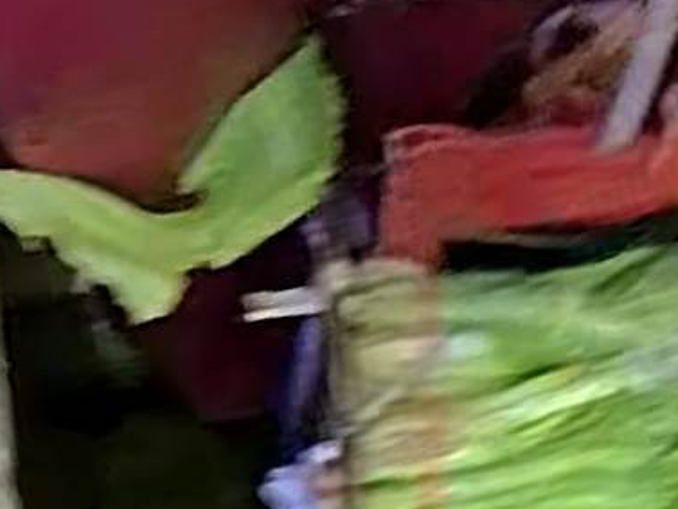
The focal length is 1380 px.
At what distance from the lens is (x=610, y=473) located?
2.311ft

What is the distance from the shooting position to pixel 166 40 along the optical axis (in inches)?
17.67

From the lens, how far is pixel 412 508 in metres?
0.71

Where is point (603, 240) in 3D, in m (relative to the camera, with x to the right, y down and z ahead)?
(0.152, -0.008, 0.791)

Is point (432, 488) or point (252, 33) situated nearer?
point (252, 33)

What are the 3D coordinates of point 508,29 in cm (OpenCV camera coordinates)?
(7.0, -9.2, 56.9)

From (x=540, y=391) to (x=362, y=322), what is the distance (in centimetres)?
10.0

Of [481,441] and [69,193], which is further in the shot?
[481,441]

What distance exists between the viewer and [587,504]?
701mm

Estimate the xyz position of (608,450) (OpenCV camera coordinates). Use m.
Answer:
(0.139, 0.101, 0.708)

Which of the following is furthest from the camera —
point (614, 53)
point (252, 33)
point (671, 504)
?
point (671, 504)

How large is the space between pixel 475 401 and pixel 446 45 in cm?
22.8

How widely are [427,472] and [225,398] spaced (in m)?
0.42

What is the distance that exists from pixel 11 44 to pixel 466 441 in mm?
392

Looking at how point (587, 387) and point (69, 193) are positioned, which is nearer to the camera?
point (69, 193)

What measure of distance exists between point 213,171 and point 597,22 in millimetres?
161

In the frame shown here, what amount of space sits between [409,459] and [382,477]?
1.7cm

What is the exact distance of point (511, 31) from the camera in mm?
572

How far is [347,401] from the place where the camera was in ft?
2.38

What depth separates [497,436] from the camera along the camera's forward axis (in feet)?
2.35

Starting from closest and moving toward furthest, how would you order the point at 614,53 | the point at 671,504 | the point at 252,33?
the point at 252,33
the point at 614,53
the point at 671,504

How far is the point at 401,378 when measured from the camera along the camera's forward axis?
2.386ft

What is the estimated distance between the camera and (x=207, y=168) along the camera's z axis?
1.791 feet
